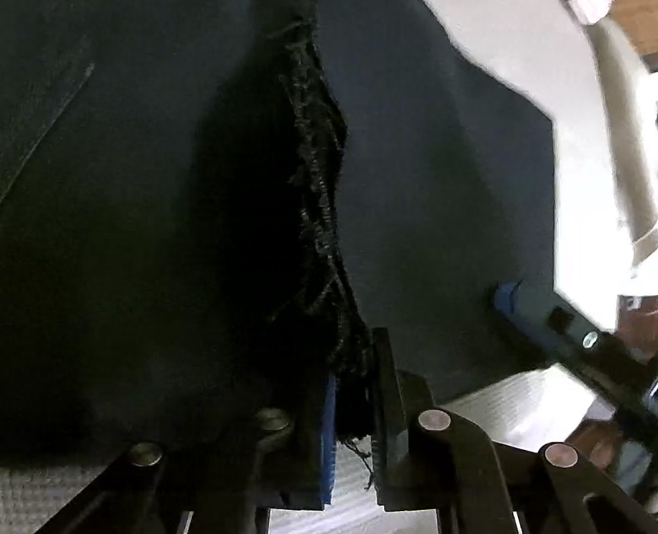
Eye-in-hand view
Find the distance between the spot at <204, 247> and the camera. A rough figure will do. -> about 13 cm
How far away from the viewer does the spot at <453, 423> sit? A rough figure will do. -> about 8 cm
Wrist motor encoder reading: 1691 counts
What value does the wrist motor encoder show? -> The wrist motor encoder shows 1691 counts.
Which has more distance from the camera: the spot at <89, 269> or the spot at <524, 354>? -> the spot at <524, 354>
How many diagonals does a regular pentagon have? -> Five diagonals
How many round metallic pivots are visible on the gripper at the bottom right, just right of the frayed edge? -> Two
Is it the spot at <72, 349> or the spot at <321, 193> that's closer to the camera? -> the spot at <72, 349>
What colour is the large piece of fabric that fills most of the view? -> The large piece of fabric is black.
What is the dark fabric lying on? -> A white textured surface
